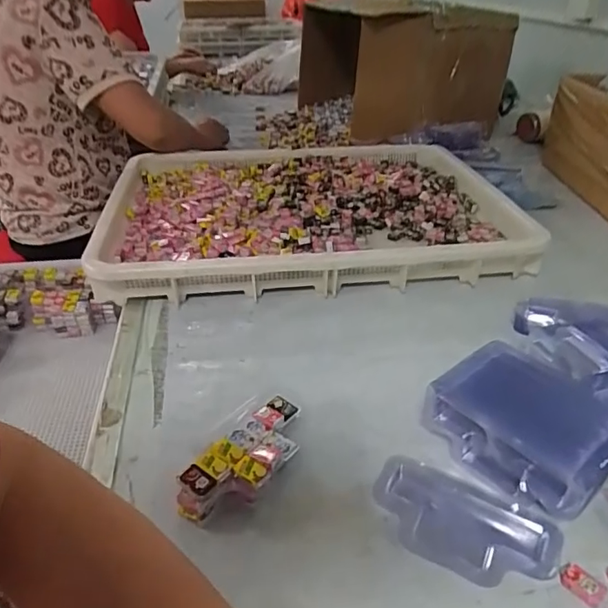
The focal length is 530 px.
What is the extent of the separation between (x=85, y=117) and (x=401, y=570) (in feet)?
3.15

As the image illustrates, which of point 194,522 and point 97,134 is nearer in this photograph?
point 194,522

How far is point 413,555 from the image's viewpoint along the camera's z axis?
1.300 ft

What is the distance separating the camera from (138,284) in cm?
67.8

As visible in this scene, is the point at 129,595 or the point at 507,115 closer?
the point at 129,595

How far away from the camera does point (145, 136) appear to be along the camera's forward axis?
3.202 ft

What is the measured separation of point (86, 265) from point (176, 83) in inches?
52.81

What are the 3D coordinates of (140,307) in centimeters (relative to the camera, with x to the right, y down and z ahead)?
(-21.9, 0.5, 70.5)

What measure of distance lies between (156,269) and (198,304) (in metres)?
0.10

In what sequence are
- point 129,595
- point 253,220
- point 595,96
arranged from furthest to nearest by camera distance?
point 595,96 > point 253,220 > point 129,595

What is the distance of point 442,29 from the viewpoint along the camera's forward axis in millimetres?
1148

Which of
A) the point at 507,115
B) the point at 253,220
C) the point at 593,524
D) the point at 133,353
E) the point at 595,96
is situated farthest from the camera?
the point at 507,115

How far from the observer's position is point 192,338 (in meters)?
0.65

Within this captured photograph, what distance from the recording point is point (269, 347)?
0.62 m

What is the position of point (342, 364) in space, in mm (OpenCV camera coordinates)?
(43, 67, 587)

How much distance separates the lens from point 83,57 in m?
0.92

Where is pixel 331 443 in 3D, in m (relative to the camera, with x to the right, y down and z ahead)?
(0.026, 0.132, 0.497)

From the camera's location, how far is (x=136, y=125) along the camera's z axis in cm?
96.6

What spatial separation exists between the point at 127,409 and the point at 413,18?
1074 millimetres

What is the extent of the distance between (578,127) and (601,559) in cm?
92.6

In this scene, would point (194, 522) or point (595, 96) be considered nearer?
point (194, 522)

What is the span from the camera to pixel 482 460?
0.47 m

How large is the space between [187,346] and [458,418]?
0.33m
